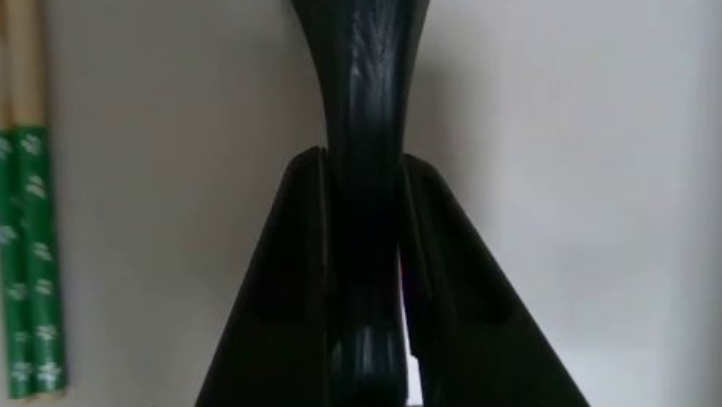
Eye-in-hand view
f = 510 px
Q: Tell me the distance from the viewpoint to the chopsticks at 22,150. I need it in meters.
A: Looks like 0.12 m.
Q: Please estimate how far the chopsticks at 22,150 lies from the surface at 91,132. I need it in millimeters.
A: 18 mm or so.
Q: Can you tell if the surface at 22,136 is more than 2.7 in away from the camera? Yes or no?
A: yes
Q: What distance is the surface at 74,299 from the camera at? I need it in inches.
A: That's 6 in.
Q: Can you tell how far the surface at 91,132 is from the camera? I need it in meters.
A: Its depth is about 0.13 m.
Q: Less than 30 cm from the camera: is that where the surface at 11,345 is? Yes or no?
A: yes
